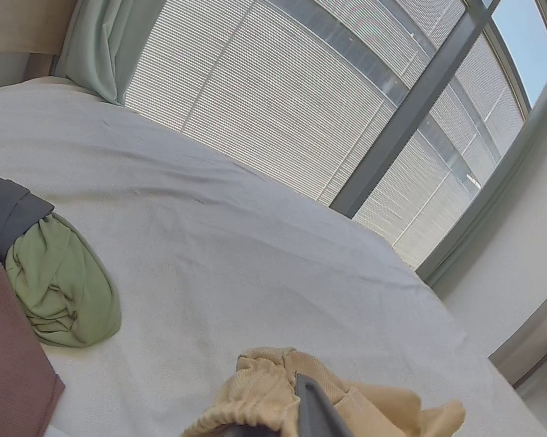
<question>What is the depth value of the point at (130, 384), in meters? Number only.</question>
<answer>0.17</answer>
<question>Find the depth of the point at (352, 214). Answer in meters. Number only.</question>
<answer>1.48</answer>
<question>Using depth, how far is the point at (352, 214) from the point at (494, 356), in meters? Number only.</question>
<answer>1.53</answer>
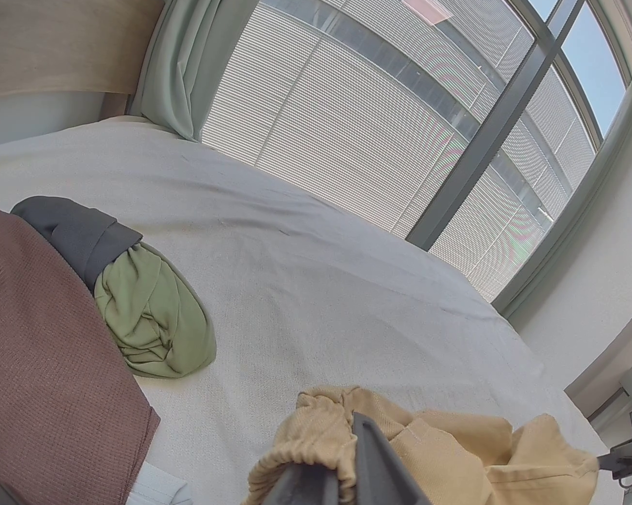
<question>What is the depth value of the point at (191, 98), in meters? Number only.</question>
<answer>0.87</answer>
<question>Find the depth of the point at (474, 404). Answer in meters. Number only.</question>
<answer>0.32</answer>
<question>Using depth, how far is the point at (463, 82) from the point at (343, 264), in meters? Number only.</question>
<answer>1.32</answer>
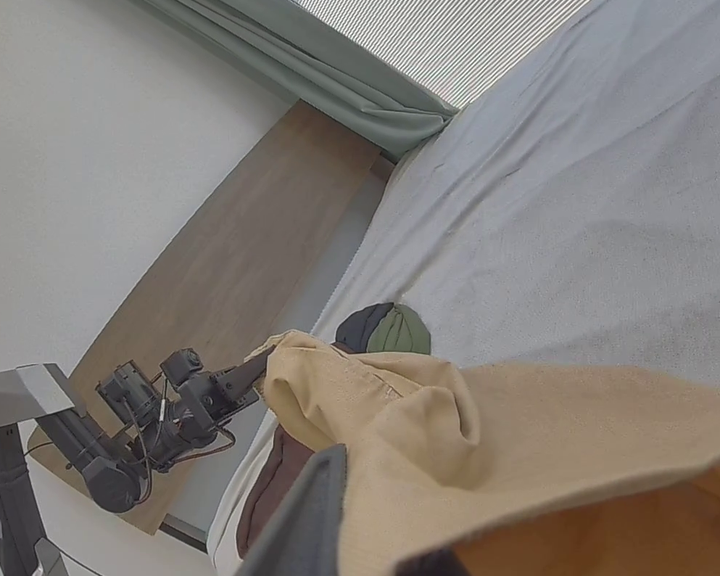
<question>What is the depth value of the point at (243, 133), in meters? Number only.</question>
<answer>1.28</answer>
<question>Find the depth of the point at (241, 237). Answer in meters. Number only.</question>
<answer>1.12</answer>
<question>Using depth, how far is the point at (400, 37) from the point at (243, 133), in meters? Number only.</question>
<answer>0.67</answer>
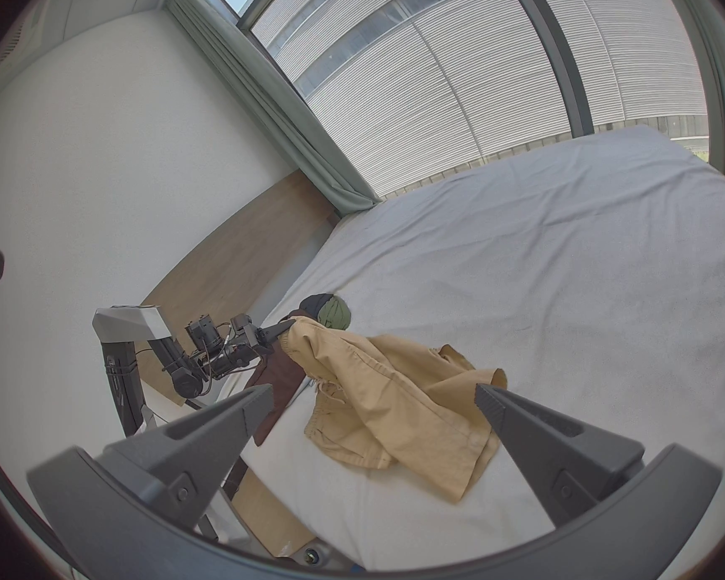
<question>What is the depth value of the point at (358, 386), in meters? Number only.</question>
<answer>0.36</answer>
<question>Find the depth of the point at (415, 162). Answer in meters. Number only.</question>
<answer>1.16</answer>
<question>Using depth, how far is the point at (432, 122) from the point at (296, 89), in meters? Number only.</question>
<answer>0.87</answer>
